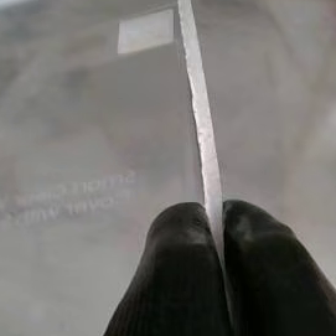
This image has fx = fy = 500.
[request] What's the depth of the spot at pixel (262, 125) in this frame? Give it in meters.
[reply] 0.780
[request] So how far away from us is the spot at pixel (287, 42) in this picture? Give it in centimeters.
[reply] 87.7
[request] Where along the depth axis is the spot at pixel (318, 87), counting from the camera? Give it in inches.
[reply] 33.6
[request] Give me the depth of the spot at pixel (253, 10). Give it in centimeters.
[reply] 88.7
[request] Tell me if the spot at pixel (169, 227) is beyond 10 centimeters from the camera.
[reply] Nope
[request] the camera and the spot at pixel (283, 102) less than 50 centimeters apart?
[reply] Nope
